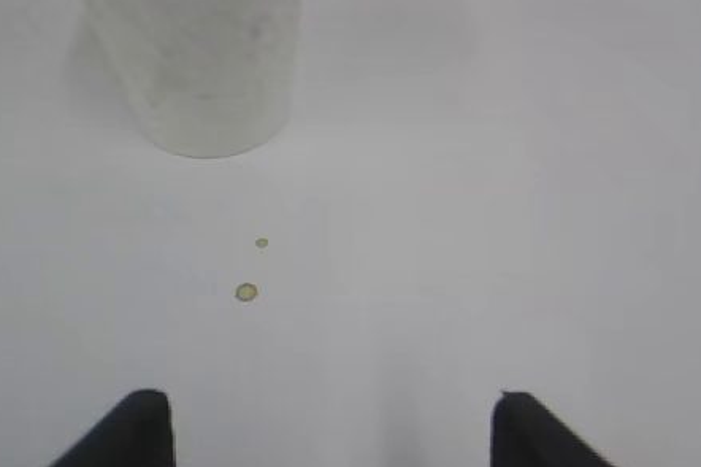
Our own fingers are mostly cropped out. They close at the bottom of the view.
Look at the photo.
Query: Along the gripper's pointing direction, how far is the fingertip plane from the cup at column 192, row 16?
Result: That'd be 0.108 m.
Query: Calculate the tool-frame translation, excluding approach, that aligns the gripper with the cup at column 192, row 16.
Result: Aligning the claw with the cup at column 192, row 16 in the end effector's frame takes 0.036 m to the left and 0.055 m up.
